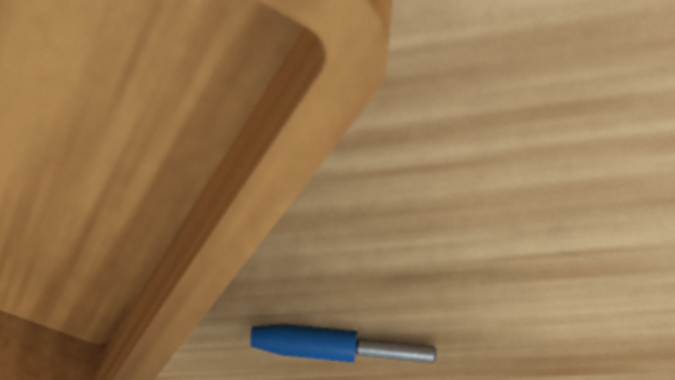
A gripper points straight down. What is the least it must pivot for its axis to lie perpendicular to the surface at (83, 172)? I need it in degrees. 0
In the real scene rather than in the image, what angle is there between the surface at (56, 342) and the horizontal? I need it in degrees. 90
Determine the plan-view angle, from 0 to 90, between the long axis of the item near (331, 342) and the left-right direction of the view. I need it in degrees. 2
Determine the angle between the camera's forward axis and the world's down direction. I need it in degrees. 45
